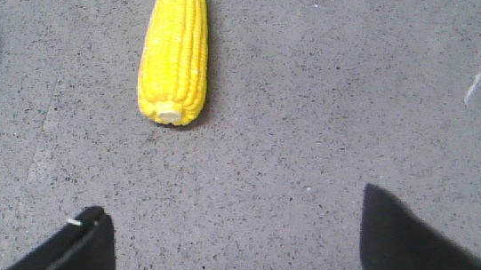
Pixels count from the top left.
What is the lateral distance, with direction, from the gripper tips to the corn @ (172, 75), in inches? Best guess: 1.9 in to the left.
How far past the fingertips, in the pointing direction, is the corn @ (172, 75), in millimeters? Still 208 mm.
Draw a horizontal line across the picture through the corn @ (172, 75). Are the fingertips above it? No.
